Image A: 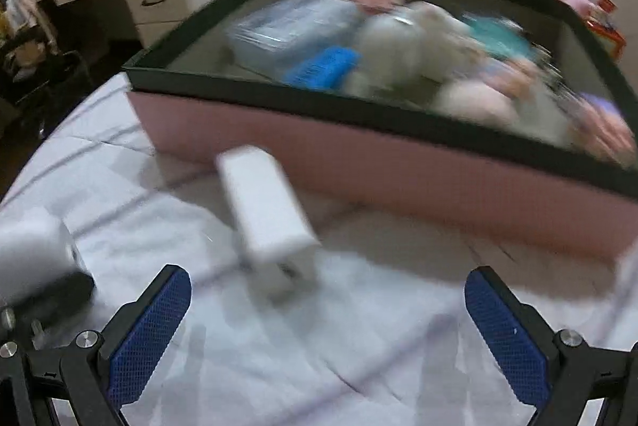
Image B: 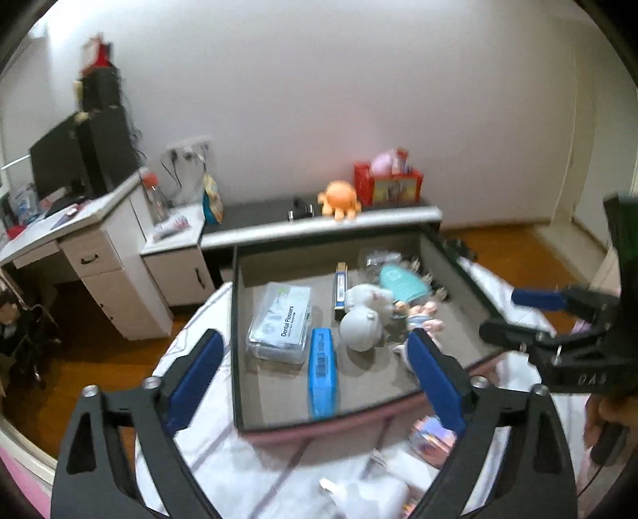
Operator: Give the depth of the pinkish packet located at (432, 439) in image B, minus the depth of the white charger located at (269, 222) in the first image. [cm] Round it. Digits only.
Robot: 3
